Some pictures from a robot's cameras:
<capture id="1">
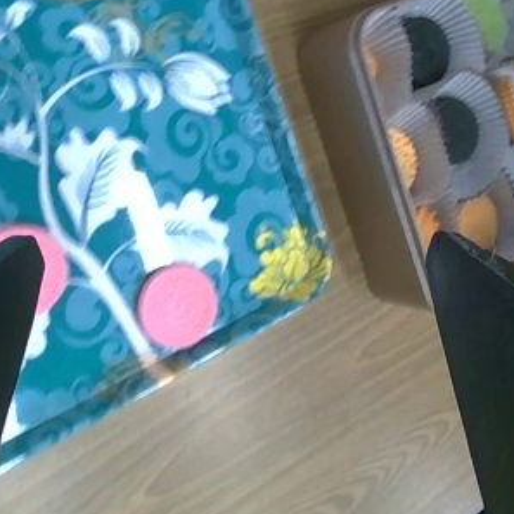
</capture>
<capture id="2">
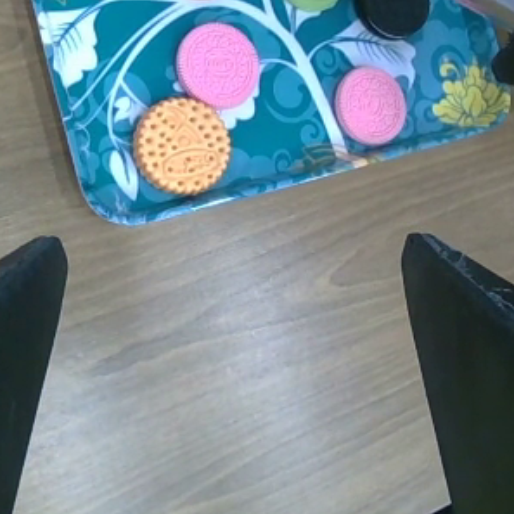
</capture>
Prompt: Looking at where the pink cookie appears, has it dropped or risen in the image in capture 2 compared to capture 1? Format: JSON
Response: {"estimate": "risen"}

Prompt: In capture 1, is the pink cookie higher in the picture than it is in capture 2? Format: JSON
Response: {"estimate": "no"}

